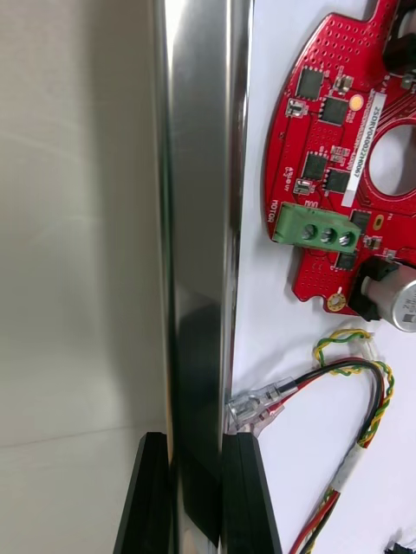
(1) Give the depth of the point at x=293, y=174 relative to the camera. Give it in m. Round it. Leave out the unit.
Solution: 0.10
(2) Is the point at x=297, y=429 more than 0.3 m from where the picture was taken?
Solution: No.
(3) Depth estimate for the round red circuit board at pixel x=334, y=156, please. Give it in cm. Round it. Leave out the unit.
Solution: 10
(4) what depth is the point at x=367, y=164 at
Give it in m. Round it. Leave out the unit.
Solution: 0.10
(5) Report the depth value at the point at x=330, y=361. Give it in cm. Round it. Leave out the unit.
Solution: 13
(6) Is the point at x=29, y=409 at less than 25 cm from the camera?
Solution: Yes.
